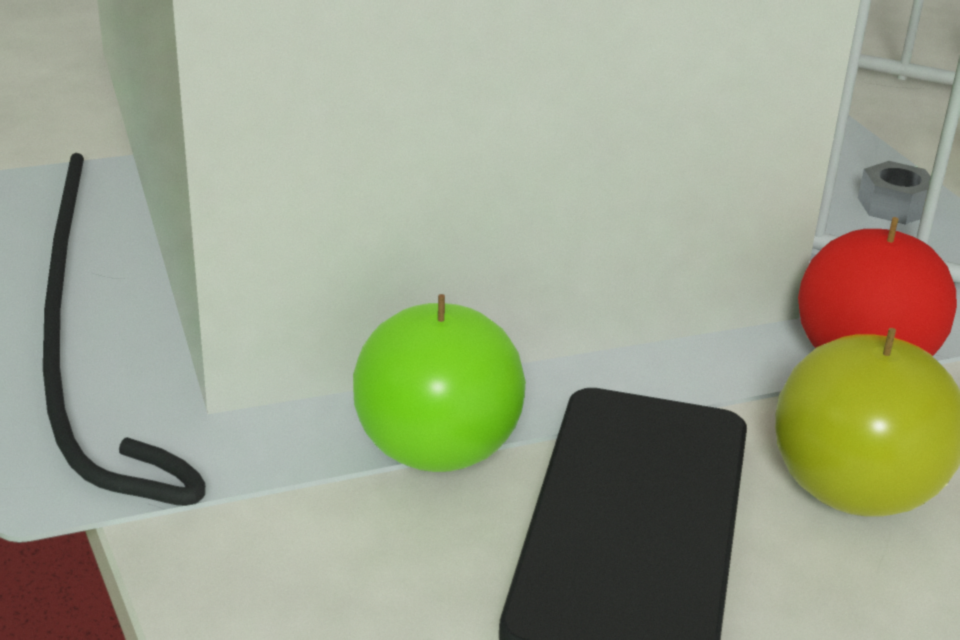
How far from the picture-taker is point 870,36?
3.002ft

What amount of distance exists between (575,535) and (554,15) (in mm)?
184

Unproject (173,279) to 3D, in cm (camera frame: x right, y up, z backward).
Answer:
(-13.2, 1.7, -60.0)

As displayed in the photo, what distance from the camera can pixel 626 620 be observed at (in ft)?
1.459

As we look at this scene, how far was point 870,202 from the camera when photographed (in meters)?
0.696

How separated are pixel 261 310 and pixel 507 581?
13.9 cm

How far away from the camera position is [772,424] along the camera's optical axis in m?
0.553

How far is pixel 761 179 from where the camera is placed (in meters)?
0.568

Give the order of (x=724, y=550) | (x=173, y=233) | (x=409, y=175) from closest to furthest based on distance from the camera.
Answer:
(x=724, y=550) → (x=409, y=175) → (x=173, y=233)

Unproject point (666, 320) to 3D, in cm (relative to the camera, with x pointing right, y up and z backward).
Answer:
(7.9, 0.0, -59.1)

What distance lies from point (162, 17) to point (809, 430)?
26.7 centimetres

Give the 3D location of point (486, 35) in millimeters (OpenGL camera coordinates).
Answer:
(2, 101, -493)

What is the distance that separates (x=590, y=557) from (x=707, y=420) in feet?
0.307

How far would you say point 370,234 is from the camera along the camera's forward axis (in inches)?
20.53

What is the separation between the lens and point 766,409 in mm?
561

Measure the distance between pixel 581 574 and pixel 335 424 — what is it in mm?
126

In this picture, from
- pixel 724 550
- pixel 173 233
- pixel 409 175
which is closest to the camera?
pixel 724 550

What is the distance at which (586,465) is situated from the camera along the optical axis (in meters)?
0.510

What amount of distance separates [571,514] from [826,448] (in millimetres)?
91

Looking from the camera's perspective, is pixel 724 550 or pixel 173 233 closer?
pixel 724 550

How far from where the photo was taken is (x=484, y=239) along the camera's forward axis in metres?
0.539

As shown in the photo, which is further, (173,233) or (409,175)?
(173,233)

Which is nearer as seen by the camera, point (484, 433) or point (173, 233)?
point (484, 433)
